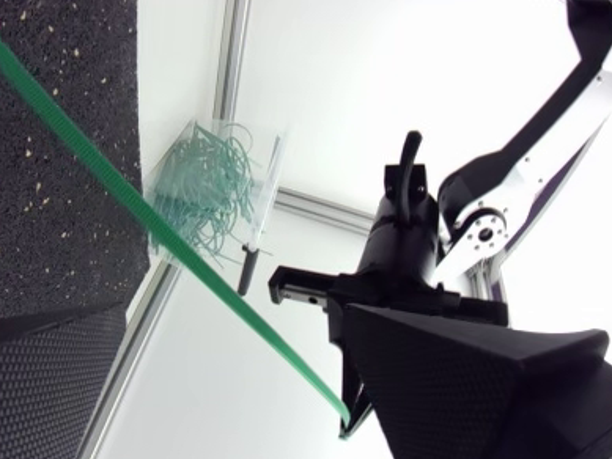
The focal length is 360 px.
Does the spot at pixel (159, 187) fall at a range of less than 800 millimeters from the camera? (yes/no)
yes
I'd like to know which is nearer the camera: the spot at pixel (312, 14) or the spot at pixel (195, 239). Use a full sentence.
Between the spot at pixel (312, 14) and the spot at pixel (195, 239), the one that comes first in depth is the spot at pixel (195, 239).
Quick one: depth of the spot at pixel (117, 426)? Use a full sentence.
In camera coordinates, the spot at pixel (117, 426) has a depth of 466 millimeters.
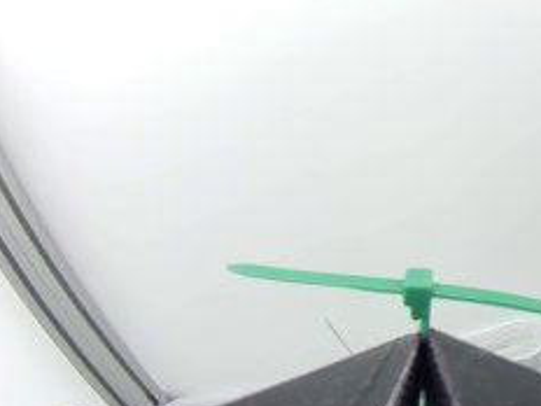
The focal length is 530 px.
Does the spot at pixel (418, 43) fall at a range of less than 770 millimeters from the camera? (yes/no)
yes
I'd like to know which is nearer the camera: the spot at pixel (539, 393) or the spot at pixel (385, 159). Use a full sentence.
Between the spot at pixel (539, 393) and the spot at pixel (385, 159), the one that comes first in depth is the spot at pixel (539, 393).
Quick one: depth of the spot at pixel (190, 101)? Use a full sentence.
In camera coordinates, the spot at pixel (190, 101) has a depth of 387 millimeters.
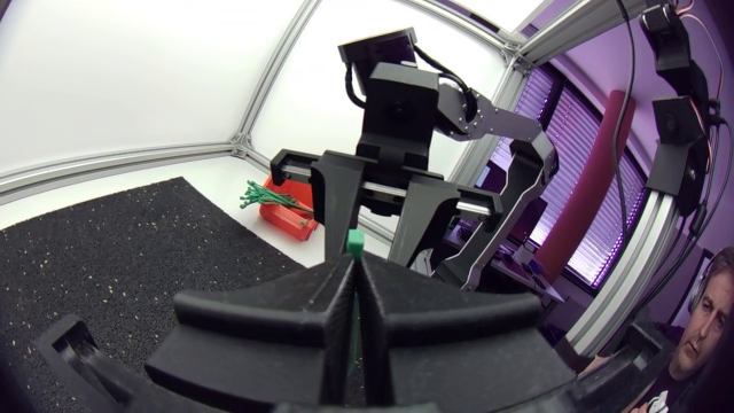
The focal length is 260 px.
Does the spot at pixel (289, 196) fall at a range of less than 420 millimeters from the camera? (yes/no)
no
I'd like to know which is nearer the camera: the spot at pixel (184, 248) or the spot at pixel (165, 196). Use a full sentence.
Between the spot at pixel (184, 248) and the spot at pixel (165, 196), the one that comes first in depth is the spot at pixel (184, 248).
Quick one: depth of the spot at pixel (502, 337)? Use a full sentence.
In camera coordinates, the spot at pixel (502, 337) has a depth of 34 millimeters.
